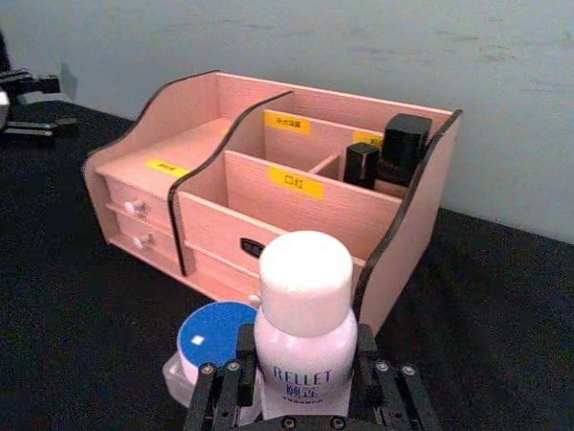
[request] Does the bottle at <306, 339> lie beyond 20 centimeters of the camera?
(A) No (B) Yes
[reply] A
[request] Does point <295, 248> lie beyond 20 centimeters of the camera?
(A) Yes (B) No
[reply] B
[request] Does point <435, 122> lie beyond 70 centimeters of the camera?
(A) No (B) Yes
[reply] A
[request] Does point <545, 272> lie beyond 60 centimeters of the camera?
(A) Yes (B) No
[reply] B
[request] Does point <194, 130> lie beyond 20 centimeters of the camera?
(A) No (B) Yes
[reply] B
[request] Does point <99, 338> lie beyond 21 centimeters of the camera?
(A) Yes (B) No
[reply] A
